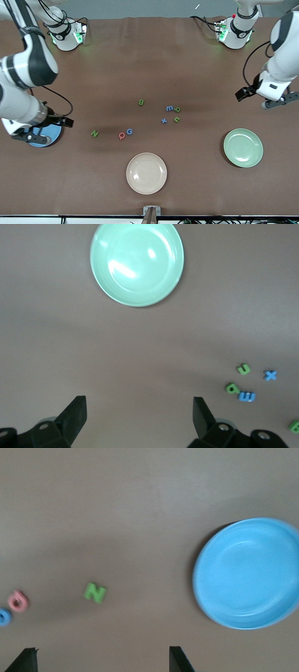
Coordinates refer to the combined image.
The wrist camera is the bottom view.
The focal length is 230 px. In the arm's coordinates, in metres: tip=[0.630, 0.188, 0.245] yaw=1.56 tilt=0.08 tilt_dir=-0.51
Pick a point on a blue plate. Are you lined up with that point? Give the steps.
Blue plate: pixel (246, 575)
Going straight down, the gripper lands at: (115, 576)
Offset right in the picture ≈ 0.235 m
Offset up in the picture ≈ 0.002 m
Picture right, in the arm's axes = (cos(yaw), sin(yaw)) = (cos(1.56), sin(1.56)) = (0.011, 1.000)
Picture up, in the arm's axes = (-sin(yaw), cos(yaw)) = (-1.000, 0.011)
Move = offset right · picture right + offset up · picture up = 0.235 · (0.011, 1.000) + 0.002 · (-1.000, 0.011) = (0.001, 0.235) m
Target = tip + move = (0.630, 0.188) + (0.001, 0.235) = (0.631, 0.423) m
Length of the move = √(0.001² + 0.235²) = 0.235 m
Lined up (within 0.02 m)? 0.235 ≥ 0.02, so no
